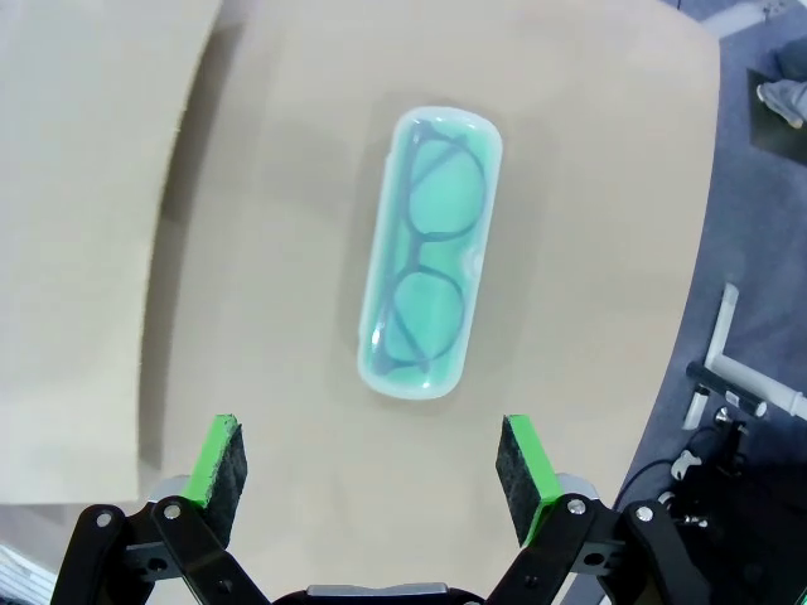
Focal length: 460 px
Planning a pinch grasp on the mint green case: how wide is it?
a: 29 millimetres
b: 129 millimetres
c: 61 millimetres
c: 61 millimetres
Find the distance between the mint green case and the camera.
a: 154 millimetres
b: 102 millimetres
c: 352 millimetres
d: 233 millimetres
d: 233 millimetres
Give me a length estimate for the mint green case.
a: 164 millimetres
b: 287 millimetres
a: 164 millimetres
